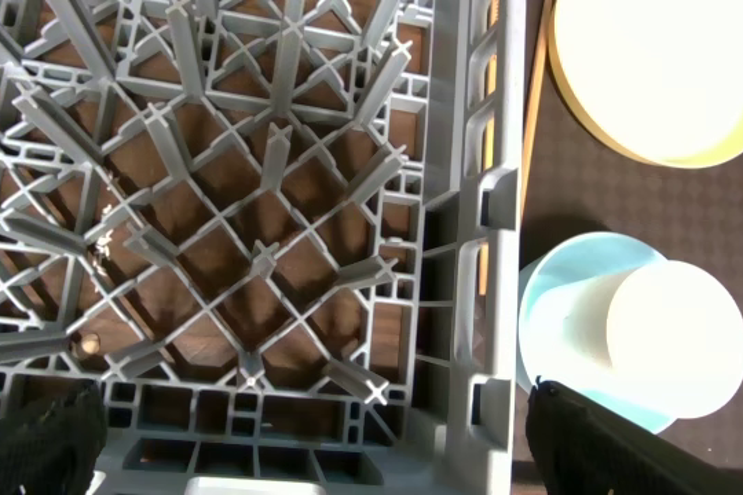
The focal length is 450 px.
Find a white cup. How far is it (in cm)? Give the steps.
Pixel: (644, 332)
Edges: (625, 271), (658, 411)
Size in pixels = √((658 − 625)² + (411 − 271)²) = 144 px
Physical size ≈ 6.7 cm
Distance from the camera = focal length × physical size / size in pixels = 450 × 6.7 / 144 = 20.9 cm
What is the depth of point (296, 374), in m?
0.271
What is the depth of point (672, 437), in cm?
30.4
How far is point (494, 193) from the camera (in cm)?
21.8
